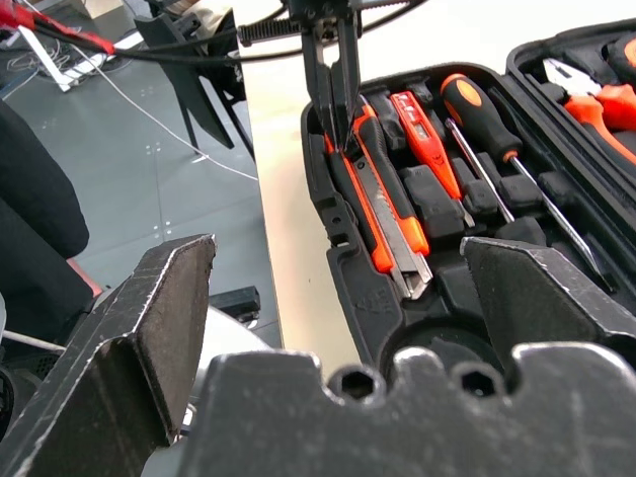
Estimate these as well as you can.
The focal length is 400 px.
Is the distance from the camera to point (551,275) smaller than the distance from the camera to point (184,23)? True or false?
True

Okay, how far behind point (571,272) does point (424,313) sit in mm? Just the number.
117

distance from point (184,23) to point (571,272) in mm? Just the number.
1000

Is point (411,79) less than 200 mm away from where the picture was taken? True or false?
False

